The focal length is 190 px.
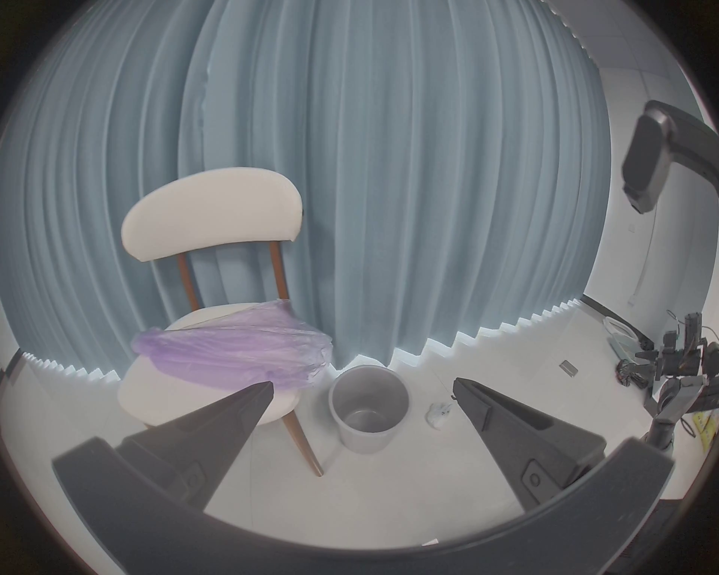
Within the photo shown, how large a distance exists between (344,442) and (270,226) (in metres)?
0.673

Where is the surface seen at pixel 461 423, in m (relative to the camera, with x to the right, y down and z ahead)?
(0.391, 0.522, 0.598)

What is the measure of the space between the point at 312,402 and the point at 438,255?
748 millimetres

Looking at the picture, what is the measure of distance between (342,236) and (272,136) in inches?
13.78

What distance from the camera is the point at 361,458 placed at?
0.502 meters

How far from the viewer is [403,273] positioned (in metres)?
0.638

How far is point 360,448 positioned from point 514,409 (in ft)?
2.018

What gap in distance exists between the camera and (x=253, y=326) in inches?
14.79

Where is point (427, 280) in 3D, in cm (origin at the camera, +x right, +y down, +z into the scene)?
(26.4, -3.1, 73.3)

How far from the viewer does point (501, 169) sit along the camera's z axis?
623 millimetres

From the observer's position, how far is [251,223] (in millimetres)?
427

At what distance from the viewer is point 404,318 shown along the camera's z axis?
853mm

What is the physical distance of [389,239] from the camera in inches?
24.34

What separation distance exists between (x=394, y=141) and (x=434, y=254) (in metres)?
0.406

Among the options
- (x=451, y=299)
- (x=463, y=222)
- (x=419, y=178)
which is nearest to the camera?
(x=419, y=178)

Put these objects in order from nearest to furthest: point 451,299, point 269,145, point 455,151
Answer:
point 269,145 < point 455,151 < point 451,299

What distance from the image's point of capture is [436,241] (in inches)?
26.03

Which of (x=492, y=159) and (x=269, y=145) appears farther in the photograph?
(x=492, y=159)

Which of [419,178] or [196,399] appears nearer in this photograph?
[196,399]

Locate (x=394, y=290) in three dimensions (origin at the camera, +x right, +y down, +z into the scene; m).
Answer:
(0.122, 0.009, 0.675)

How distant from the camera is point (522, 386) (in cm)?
70.1

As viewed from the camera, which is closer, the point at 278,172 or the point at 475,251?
the point at 278,172

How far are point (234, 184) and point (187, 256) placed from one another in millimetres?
283
